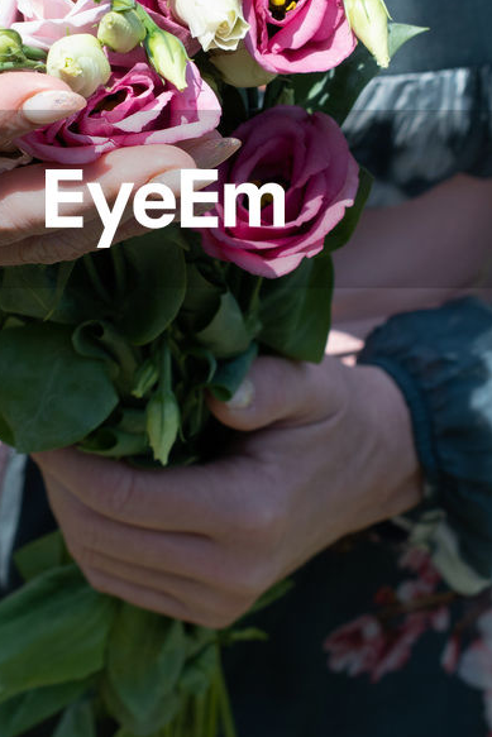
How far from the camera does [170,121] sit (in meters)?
0.63

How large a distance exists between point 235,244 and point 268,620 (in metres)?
0.51

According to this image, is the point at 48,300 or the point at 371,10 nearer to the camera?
the point at 371,10

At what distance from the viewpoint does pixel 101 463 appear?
86 cm

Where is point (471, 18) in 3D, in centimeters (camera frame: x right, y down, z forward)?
(16, -25, 99)

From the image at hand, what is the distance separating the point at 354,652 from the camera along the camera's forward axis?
45.7 inches

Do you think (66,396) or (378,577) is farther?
(378,577)

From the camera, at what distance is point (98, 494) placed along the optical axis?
864 mm

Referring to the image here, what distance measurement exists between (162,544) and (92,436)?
9 centimetres

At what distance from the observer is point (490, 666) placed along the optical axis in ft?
3.99

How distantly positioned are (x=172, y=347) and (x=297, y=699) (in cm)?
45

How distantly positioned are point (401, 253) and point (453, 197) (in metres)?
0.06

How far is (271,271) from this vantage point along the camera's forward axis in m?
0.70

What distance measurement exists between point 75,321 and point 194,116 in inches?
7.3

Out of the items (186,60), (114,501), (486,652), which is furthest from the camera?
(486,652)

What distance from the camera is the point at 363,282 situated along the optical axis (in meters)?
1.10

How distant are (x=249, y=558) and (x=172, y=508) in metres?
0.07

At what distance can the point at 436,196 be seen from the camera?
43.2 inches

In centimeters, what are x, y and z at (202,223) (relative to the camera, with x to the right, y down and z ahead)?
(-2, -7, 69)

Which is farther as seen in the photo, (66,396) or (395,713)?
(395,713)

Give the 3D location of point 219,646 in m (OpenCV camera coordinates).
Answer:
(-0.02, 0.21, 1.11)

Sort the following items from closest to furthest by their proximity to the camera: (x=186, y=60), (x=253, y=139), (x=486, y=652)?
1. (x=186, y=60)
2. (x=253, y=139)
3. (x=486, y=652)

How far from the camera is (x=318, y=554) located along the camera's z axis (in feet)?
3.70
